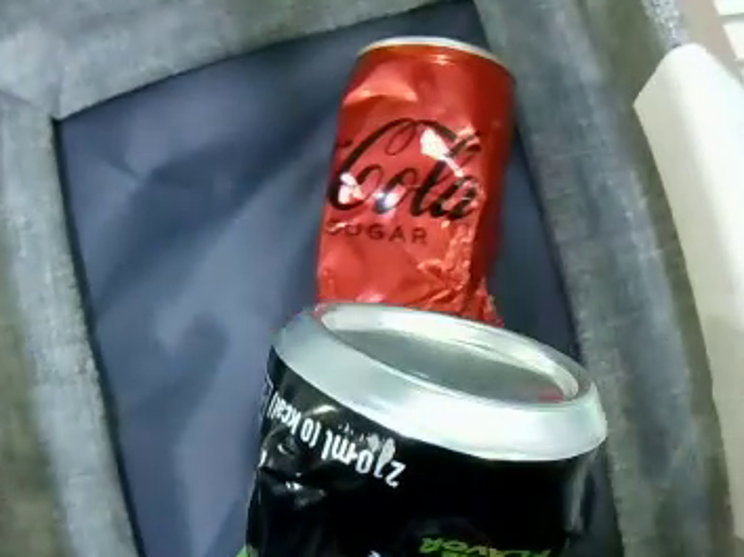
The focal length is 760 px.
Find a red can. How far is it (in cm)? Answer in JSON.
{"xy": [410, 173], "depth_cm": 20.6}
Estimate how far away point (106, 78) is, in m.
0.27
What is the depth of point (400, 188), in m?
0.21
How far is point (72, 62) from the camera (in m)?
0.26
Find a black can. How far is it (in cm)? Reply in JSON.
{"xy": [421, 511], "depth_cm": 10.5}
